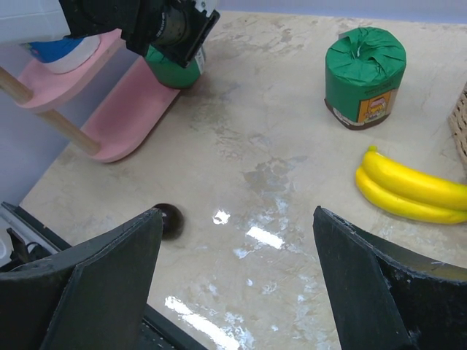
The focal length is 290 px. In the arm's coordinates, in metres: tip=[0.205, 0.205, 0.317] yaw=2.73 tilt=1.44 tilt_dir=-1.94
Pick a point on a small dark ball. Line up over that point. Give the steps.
Small dark ball: at (172, 216)
Going straight down, the gripper lands at: (305, 301)
Gap right in the image ≈ -0.193 m
Gap up in the image ≈ 0.132 m
Image right, in the arm's axes = (cos(yaw), sin(yaw)) = (cos(2.73), sin(2.73)) = (-0.916, 0.400)
Image up, in the arm's axes = (-sin(yaw), cos(yaw)) = (-0.400, -0.916)
Move = gap right × image right + gap up × image up = -0.193 × (-0.916, 0.400) + 0.132 × (-0.400, -0.916) = (0.124, -0.198) m
Target = tip + move = (0.205, 0.205) + (0.124, -0.198) = (0.329, 0.007) m
Length of the move = √(0.124² + (-0.198)²) = 0.234 m
Lined up to begin with (within 0.02 m)? 0.234 ≥ 0.02, so no
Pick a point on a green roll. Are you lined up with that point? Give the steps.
Green roll: at (365, 61)
Going straight down, the gripper lands at: (305, 301)
Gap right in the image ≈ 0.139 m
Gap up in the image ≈ 0.297 m
Image right, in the arm's axes = (cos(yaw), sin(yaw)) = (cos(2.73), sin(2.73)) = (-0.916, 0.400)
Image up, in the arm's axes = (-sin(yaw), cos(yaw)) = (-0.400, -0.916)
Move = gap right × image right + gap up × image up = 0.139 × (-0.916, 0.400) + 0.297 × (-0.400, -0.916) = (-0.246, -0.216) m
Target = tip + move = (0.205, 0.205) + (-0.246, -0.216) = (-0.041, -0.011) m
Length of the move = √((-0.246)² + (-0.216)²) = 0.327 m
Lined up (within 0.02 m)? 0.327 ≥ 0.02, so no
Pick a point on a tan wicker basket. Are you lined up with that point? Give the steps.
Tan wicker basket: at (456, 123)
Going straight down, the gripper lands at: (305, 301)
Gap right in the image ≈ 0.256 m
Gap up in the image ≈ 0.230 m
Image right, in the arm's axes = (cos(yaw), sin(yaw)) = (cos(2.73), sin(2.73)) = (-0.916, 0.400)
Image up, in the arm's axes = (-sin(yaw), cos(yaw)) = (-0.400, -0.916)
Move = gap right × image right + gap up × image up = 0.256 × (-0.916, 0.400) + 0.230 × (-0.400, -0.916) = (-0.326, -0.108) m
Target = tip + move = (0.205, 0.205) + (-0.326, -0.108) = (-0.121, 0.097) m
Length of the move = √((-0.326)² + (-0.108)²) = 0.343 m
Lined up (within 0.02 m)? 0.343 ≥ 0.02, so no
